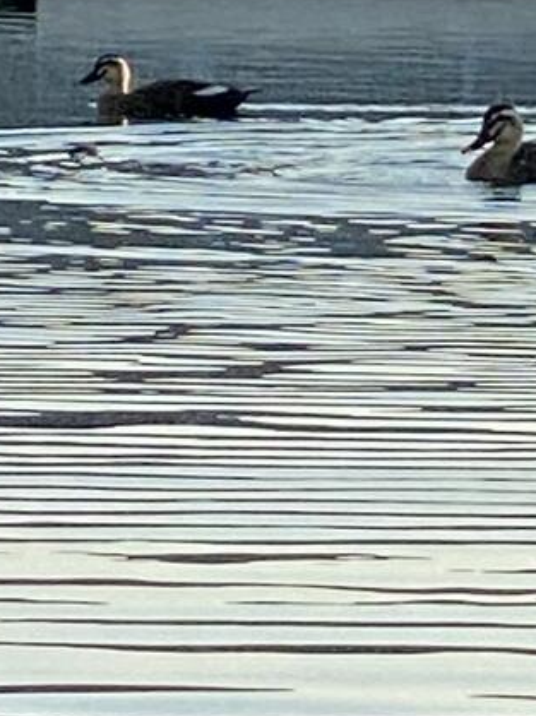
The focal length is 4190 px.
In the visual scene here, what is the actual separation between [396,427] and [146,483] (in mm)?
1134

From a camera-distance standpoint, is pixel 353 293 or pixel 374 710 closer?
pixel 374 710

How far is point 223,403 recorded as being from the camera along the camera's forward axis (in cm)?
988

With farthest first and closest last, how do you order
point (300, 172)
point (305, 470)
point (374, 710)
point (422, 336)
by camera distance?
1. point (300, 172)
2. point (422, 336)
3. point (305, 470)
4. point (374, 710)

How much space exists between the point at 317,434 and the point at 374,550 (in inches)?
66.7

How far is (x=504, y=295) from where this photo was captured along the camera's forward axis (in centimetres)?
1282

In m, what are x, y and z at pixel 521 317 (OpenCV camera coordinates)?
(0.74, -0.12, 12.24)

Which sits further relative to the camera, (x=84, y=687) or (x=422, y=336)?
(x=422, y=336)

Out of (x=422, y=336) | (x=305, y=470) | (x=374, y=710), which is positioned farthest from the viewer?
(x=422, y=336)

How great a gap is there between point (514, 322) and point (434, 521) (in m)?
4.11

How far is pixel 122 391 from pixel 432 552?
2.53 m

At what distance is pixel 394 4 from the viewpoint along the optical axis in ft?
115

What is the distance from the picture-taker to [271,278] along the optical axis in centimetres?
1317

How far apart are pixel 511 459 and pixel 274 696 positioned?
8.92 feet

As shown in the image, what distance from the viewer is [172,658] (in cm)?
657

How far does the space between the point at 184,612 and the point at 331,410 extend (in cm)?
285

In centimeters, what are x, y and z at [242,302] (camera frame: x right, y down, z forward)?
(-8, -16, 1240)

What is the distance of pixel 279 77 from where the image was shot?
79.8 feet

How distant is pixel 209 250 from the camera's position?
46.2 feet

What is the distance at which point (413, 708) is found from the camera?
6.18 meters

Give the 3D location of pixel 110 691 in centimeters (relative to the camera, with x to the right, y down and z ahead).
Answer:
(-24, 50, 627)

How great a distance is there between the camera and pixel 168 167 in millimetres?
18021

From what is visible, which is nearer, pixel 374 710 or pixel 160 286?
pixel 374 710
